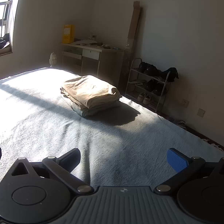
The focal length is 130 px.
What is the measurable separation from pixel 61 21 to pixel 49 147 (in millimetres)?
1802

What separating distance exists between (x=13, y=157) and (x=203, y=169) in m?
0.47

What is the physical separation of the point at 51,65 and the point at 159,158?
3.997 feet

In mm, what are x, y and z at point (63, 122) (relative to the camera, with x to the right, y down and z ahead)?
(-193, 39, 518)

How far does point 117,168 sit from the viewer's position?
1.237 ft

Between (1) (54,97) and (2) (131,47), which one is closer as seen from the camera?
(1) (54,97)

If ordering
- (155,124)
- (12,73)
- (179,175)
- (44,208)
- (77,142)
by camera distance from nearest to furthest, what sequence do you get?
(44,208) < (179,175) < (77,142) < (155,124) < (12,73)

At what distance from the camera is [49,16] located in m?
1.32

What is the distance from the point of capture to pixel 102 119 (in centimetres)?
57.4

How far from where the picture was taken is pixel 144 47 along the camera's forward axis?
1402 mm

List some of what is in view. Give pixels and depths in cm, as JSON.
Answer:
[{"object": "desk", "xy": [92, 55], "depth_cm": 139.9}, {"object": "shoe rack", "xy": [149, 83], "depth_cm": 139.8}, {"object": "yellow box", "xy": [68, 33], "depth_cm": 151.3}]

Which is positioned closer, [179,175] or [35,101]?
[179,175]

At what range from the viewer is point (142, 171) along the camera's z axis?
37.4cm

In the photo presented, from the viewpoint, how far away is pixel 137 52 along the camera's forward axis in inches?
58.14

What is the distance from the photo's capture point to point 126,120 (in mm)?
595

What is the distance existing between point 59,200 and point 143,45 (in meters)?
1.62

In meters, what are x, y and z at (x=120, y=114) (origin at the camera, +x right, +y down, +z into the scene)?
(0.038, 0.011, 0.631)

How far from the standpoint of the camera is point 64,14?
1442mm
